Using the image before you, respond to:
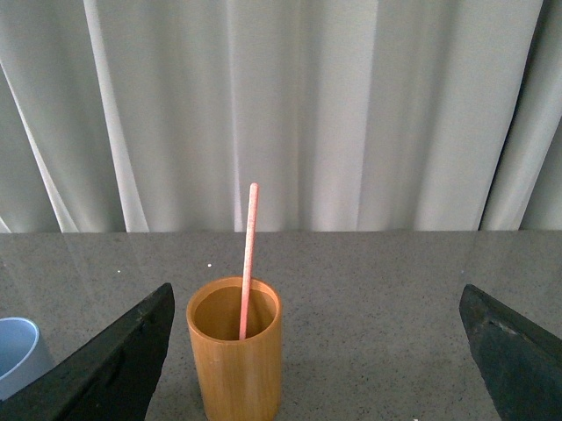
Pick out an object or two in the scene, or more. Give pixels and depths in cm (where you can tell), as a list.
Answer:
- chopstick [248, 258]: 32.5 cm
- blue cup [18, 352]
- holder [235, 352]: 27.5 cm

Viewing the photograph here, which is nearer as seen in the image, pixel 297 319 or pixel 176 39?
pixel 297 319

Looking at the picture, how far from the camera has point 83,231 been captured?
2.146 feet

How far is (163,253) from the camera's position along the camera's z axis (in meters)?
0.597

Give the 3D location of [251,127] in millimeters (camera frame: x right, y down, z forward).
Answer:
(-47, -137, 547)

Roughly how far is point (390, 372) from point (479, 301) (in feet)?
1.142

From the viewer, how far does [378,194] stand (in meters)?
0.618

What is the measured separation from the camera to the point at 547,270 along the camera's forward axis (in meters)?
0.553

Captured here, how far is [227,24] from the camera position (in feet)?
1.560

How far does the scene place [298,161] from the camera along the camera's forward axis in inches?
23.85

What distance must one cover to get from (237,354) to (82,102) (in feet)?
1.612

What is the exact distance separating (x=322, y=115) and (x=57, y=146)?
1.400 ft

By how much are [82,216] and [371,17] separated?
57.9 centimetres

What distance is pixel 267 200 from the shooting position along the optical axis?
2.053 ft

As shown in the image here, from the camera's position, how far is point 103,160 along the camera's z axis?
0.607m

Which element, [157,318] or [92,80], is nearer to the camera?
[157,318]

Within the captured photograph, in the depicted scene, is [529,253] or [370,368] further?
[529,253]

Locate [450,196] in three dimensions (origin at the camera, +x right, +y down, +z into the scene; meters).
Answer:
(0.306, -0.033, 0.629)
